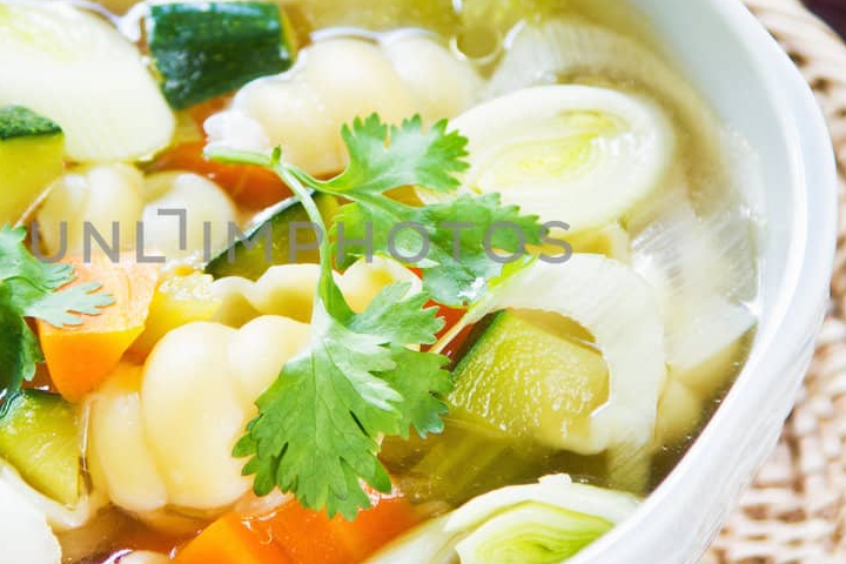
Width across the herb garnish seen at (391, 327), please. Measure in inches.
=> ~1.5 inches
